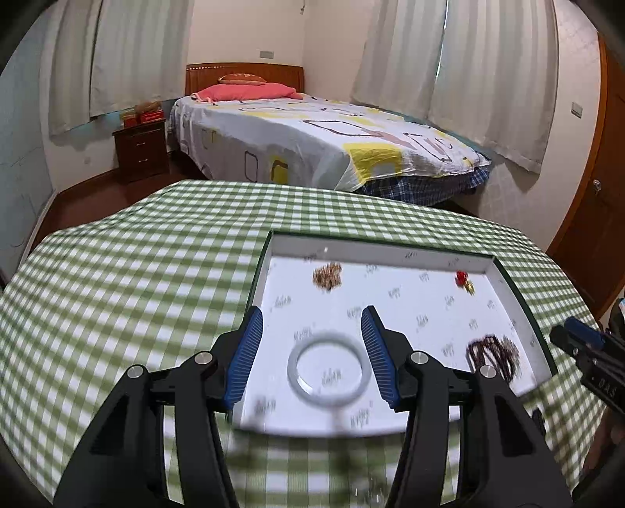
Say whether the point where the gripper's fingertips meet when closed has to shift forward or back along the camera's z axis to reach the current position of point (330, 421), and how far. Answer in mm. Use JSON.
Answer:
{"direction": "forward", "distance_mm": 20}

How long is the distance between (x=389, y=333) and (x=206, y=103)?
192.4cm

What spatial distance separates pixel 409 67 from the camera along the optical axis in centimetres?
135.0

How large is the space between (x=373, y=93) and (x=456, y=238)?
189.1cm

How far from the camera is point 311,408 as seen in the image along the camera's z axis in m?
0.158

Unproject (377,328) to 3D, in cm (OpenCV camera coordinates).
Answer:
(2.8, 3.2, 9.7)

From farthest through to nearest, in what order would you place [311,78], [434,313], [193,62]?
[311,78], [193,62], [434,313]

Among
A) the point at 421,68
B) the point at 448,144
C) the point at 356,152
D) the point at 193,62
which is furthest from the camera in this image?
the point at 193,62

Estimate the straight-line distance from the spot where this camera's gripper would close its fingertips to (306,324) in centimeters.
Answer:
9.8

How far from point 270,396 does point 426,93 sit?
201.1 cm

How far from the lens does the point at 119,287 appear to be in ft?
0.714

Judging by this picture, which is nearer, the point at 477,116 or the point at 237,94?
the point at 477,116

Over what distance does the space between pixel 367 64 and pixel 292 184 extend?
72.36 inches

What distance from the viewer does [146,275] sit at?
24.0 cm

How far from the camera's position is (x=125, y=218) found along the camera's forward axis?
335mm

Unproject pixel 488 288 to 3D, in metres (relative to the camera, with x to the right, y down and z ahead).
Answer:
(0.260, 0.054, 0.286)

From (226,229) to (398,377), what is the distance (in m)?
0.311

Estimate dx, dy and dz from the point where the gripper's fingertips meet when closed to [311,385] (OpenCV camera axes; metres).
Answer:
(-0.002, 0.072, 0.043)

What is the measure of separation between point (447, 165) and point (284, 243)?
93.2 cm

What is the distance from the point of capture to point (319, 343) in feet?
0.675

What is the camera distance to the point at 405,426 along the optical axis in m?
0.147

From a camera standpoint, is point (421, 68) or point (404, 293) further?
point (421, 68)

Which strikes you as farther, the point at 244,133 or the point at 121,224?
the point at 244,133

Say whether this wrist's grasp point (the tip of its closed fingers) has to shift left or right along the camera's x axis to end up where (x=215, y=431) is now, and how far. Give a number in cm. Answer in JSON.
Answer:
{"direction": "left", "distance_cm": 2.7}

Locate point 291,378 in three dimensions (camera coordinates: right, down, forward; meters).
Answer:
(-0.017, 0.100, 0.172)

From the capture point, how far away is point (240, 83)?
5.421ft

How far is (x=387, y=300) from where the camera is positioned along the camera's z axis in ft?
0.843
